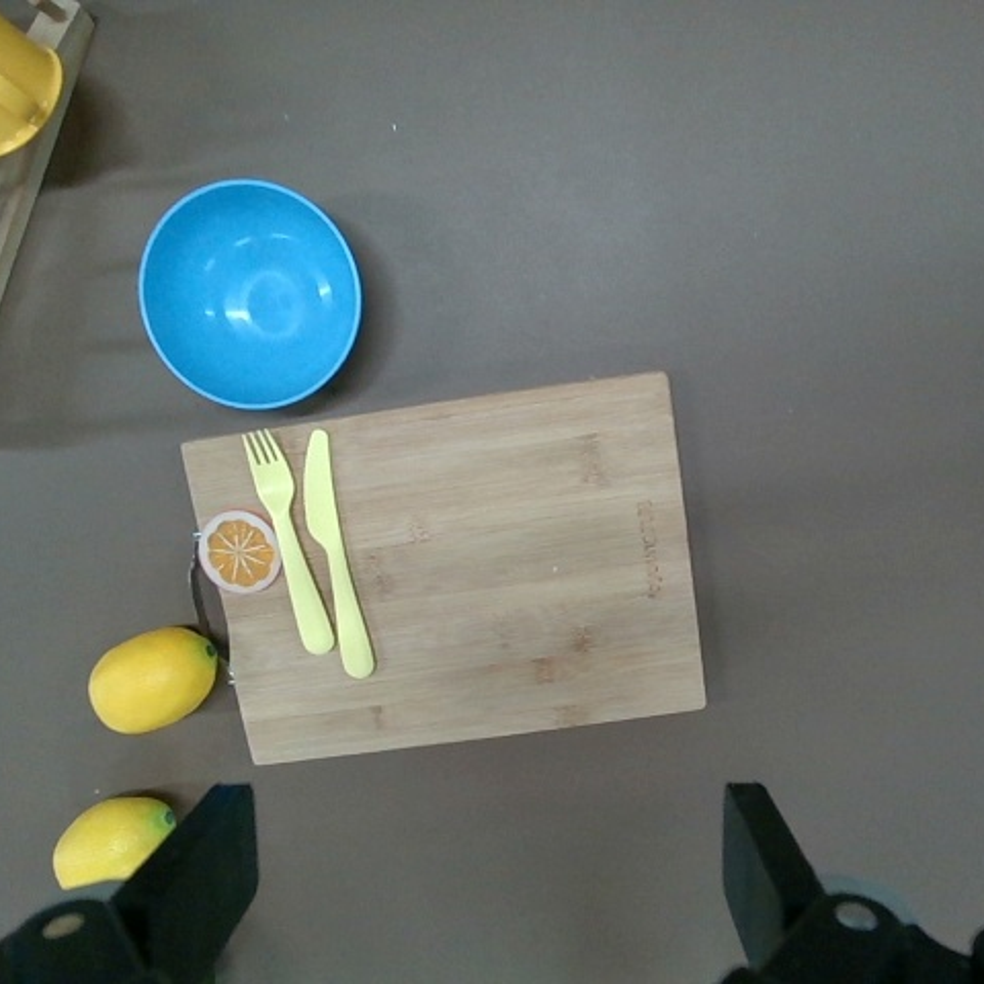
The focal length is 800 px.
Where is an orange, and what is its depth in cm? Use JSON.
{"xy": [236, 544], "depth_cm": 54.2}
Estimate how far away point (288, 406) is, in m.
0.542
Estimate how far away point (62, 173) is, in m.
0.520
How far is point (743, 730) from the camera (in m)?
0.578
